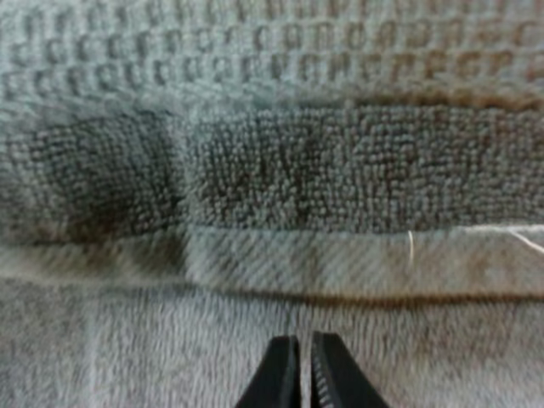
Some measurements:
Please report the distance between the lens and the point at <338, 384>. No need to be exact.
8 centimetres
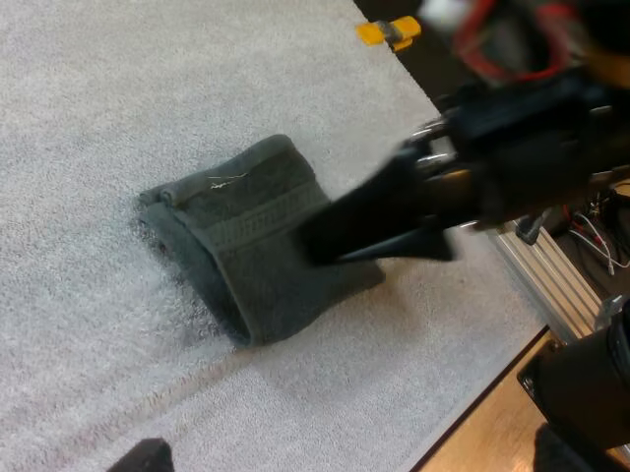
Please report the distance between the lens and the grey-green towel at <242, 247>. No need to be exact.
41 centimetres
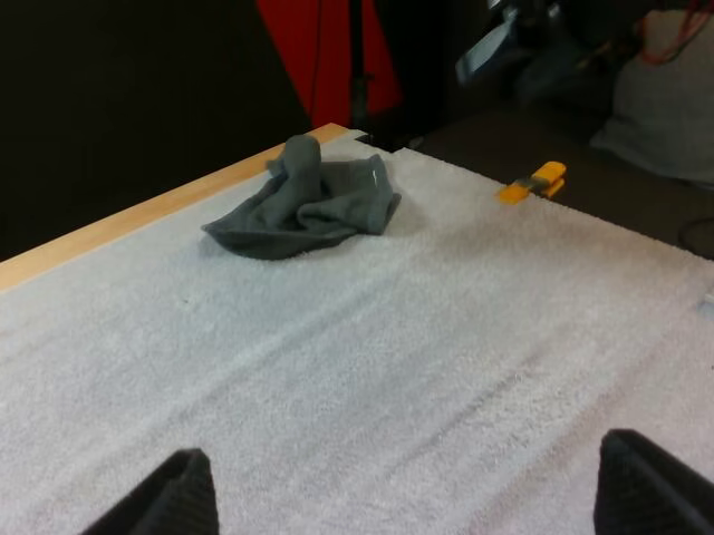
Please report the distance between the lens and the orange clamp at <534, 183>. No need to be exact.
79 centimetres
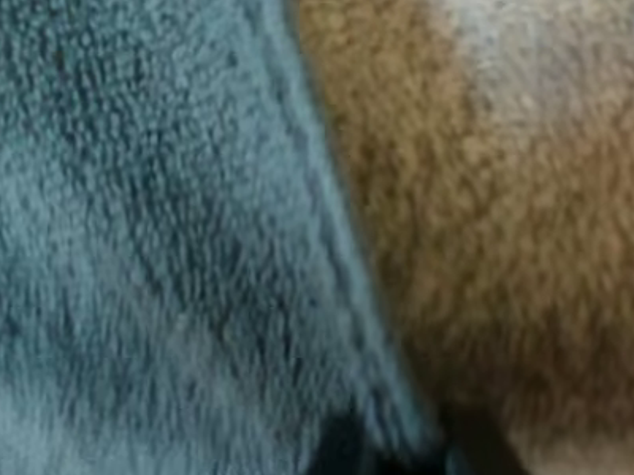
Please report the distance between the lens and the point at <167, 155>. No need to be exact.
14 centimetres
